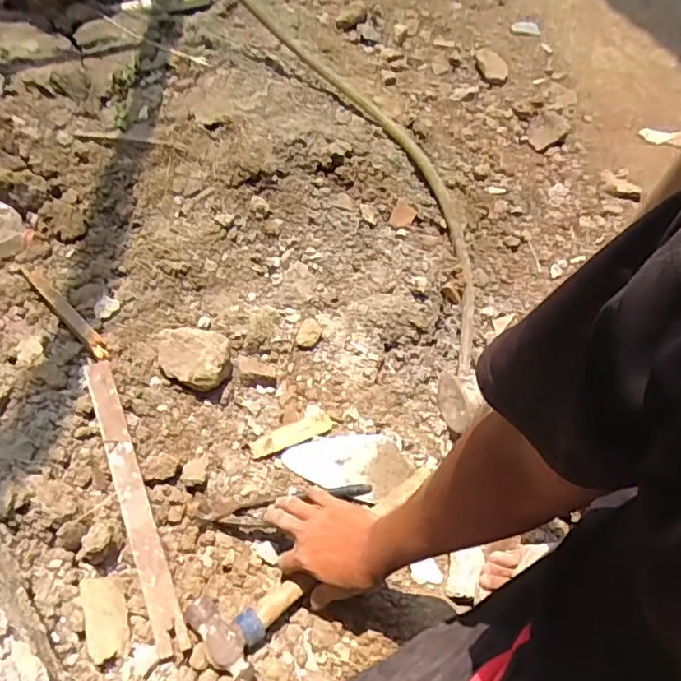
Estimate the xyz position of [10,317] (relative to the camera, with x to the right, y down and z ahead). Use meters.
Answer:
(-0.462, -0.032, 0.828)

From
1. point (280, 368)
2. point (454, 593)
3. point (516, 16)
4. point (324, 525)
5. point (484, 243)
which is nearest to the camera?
point (324, 525)

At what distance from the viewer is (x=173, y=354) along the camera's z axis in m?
0.82

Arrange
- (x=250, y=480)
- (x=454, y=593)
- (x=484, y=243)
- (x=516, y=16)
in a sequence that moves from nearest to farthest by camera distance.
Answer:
(x=454, y=593), (x=250, y=480), (x=484, y=243), (x=516, y=16)

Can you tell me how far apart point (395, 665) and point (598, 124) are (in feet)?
3.65

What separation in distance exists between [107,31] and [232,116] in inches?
14.30

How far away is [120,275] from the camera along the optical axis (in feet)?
2.90

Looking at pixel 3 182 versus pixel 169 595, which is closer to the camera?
pixel 169 595

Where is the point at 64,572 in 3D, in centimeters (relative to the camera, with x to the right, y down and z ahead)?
(-30.1, 25.3, 64.6)

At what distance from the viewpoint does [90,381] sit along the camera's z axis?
77.2 centimetres

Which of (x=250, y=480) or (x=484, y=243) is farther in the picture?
(x=484, y=243)

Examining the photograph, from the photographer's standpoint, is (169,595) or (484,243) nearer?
(169,595)

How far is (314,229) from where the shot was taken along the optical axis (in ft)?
3.20

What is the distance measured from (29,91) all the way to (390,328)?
75.2 cm

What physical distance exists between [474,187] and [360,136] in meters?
0.23

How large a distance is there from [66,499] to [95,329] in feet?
0.85

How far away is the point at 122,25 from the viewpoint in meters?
1.15

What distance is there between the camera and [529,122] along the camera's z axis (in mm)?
1209

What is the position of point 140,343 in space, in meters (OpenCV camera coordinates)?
(-0.288, 0.004, 0.852)

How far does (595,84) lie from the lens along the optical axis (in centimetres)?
125.6

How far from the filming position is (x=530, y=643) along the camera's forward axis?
412mm

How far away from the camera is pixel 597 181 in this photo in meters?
1.11

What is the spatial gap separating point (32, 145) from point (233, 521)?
702 millimetres
